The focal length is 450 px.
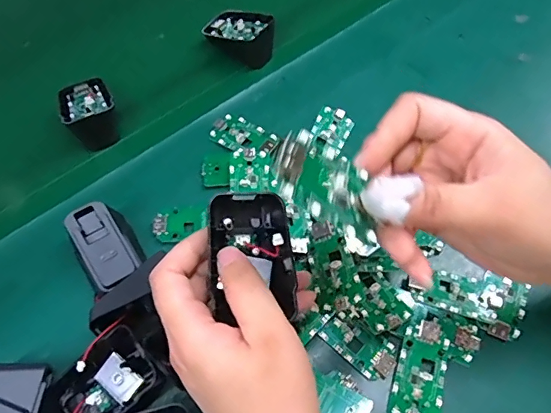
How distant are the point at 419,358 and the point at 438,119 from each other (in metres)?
0.168

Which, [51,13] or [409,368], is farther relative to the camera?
[51,13]

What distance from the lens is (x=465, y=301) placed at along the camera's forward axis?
1.048ft

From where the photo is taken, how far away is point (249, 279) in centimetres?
22.1

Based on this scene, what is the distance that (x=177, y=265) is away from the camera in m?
0.227

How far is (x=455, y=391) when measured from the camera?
29.5cm

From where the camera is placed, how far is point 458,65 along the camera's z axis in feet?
1.477

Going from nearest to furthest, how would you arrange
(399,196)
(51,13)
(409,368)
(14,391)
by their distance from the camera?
(399,196), (14,391), (409,368), (51,13)

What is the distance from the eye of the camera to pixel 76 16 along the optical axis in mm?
642

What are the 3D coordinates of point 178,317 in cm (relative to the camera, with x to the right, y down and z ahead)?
(-4.4, 5.0, 20.4)

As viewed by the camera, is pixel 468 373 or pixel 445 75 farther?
pixel 445 75

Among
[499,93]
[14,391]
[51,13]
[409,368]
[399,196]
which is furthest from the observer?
[51,13]

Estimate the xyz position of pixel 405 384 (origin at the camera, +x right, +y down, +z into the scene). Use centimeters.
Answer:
(8.5, 11.6, 29.4)

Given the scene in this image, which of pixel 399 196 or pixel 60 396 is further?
pixel 60 396

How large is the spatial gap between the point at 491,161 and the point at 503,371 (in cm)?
17.4

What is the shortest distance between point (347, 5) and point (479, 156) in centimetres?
167.4

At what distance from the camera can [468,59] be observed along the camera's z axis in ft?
1.489

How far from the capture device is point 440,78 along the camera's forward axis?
1.469ft

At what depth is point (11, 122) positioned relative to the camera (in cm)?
63.8

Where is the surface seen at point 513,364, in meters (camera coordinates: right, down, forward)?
(0.161, 0.107, 0.307)

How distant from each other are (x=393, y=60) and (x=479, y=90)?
0.088m

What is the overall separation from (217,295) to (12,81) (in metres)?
0.580

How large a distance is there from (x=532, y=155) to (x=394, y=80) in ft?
0.839
